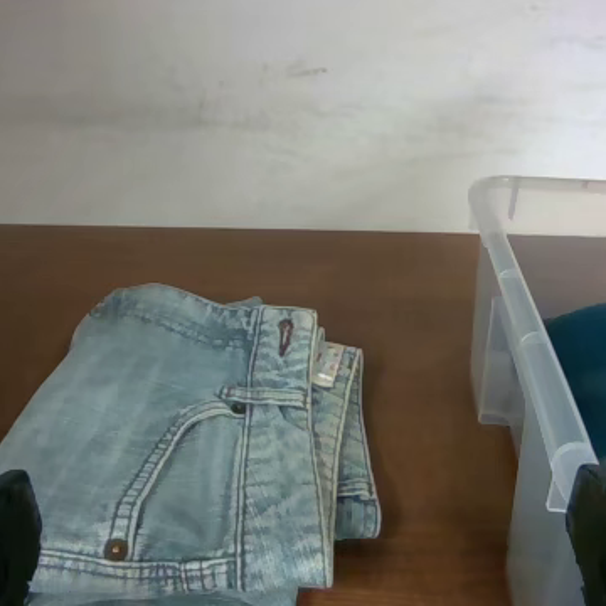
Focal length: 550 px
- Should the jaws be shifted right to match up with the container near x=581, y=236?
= yep
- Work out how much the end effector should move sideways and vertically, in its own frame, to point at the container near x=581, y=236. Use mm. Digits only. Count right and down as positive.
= (181, 45)
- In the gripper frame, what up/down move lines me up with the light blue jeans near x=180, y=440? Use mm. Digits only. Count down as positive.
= 125
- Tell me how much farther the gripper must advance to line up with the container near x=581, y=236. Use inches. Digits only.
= 10.7
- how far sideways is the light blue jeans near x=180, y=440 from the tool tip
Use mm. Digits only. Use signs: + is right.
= -69
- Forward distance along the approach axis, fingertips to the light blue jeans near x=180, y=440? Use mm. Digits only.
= 164
